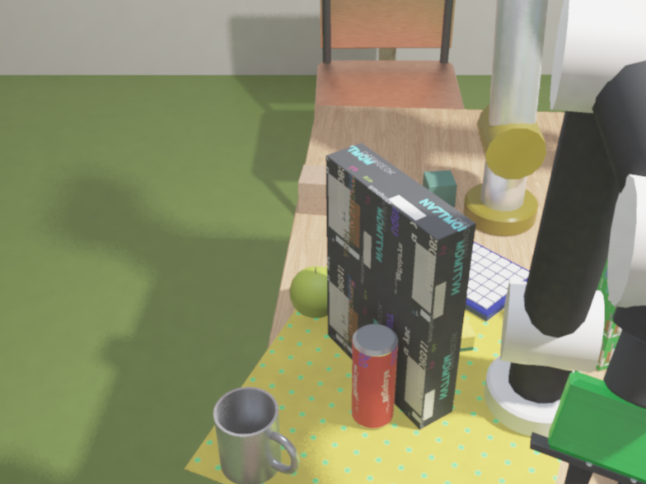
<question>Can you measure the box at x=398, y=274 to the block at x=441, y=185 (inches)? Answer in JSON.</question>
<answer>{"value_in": 18.9}</answer>
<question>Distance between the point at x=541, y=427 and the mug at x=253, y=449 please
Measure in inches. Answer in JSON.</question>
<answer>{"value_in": 13.7}</answer>
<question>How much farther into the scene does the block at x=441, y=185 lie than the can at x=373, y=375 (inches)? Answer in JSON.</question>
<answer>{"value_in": 16.5}</answer>
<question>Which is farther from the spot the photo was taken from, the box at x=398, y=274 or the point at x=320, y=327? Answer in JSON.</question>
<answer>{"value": "point at x=320, y=327"}</answer>
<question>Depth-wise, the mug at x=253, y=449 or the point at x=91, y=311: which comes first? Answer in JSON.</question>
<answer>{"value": "mug at x=253, y=449"}</answer>
